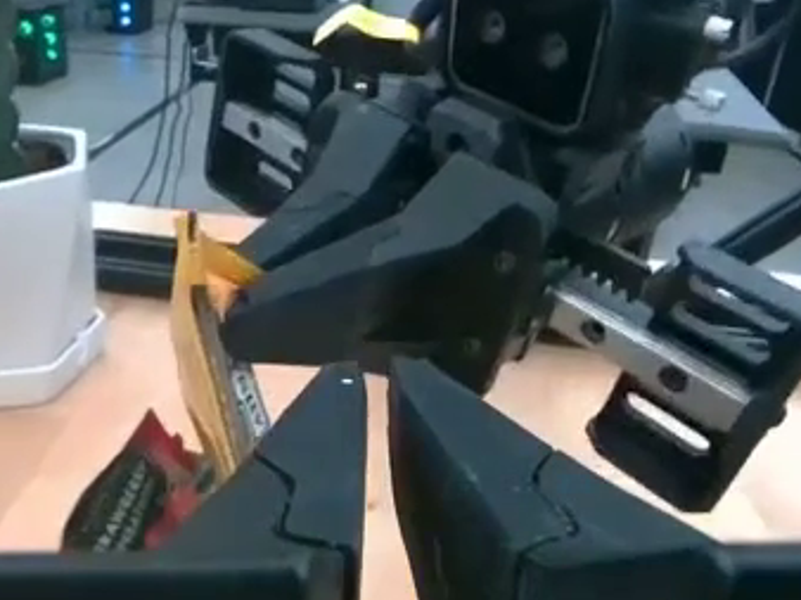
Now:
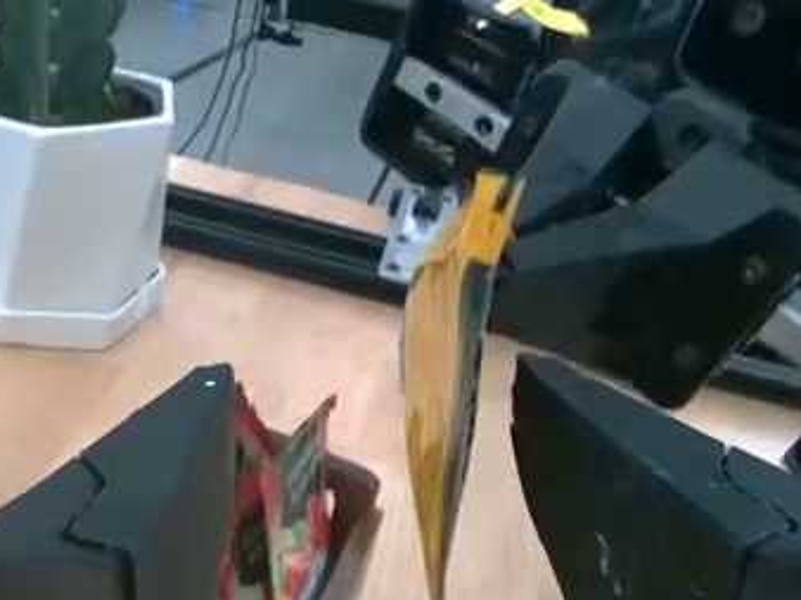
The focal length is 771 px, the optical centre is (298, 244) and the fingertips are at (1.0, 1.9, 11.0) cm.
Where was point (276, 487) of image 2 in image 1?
[188, 501]
